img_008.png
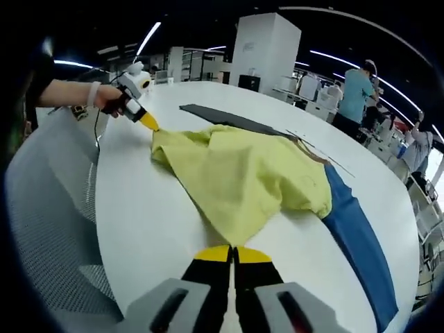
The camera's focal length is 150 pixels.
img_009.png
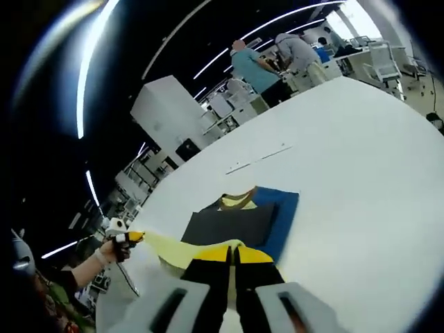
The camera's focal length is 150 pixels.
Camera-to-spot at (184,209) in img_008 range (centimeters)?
That's 18.0 cm.
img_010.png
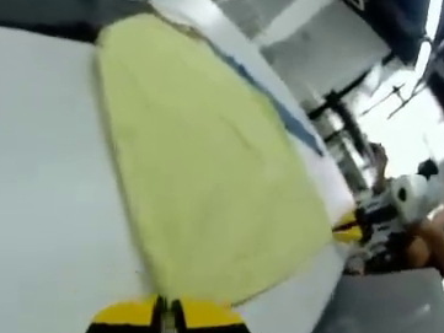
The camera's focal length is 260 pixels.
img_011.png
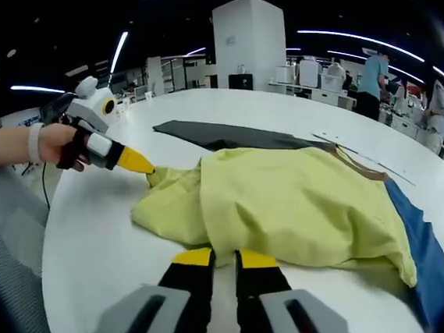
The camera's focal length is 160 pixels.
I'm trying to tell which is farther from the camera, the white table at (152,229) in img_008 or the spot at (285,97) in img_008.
The spot at (285,97) in img_008 lies farther out.
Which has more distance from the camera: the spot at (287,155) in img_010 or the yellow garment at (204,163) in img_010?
The spot at (287,155) in img_010.
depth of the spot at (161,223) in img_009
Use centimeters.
About 67.6 cm.
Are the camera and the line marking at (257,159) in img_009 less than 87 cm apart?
Yes.
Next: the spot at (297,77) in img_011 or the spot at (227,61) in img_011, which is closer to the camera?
The closer one is the spot at (297,77) in img_011.
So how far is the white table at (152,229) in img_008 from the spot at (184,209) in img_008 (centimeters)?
Close to 5.0 cm.
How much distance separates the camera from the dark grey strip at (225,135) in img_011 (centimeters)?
It's roughly 35.4 cm from the lens.
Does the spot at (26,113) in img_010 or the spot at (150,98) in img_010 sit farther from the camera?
Looks like the spot at (150,98) in img_010.
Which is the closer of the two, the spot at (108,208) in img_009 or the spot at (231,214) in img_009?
The spot at (231,214) in img_009.
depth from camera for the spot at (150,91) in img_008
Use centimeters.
Looks like 85.3 cm.
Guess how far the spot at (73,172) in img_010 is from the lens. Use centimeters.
Somewhere near 12.2 cm.
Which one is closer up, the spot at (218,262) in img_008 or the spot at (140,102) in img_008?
Should be the spot at (218,262) in img_008.
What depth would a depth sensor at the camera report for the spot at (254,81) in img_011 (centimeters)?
The depth is 236.8 cm.
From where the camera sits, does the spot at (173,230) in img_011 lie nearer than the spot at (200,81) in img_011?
Yes.
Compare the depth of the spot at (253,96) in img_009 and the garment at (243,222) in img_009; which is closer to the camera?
The garment at (243,222) in img_009 is the nearer one.
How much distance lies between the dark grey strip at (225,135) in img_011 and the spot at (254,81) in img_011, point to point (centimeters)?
Looks like 245.6 cm.
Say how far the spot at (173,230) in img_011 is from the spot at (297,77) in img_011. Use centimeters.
Looks like 257.4 cm.
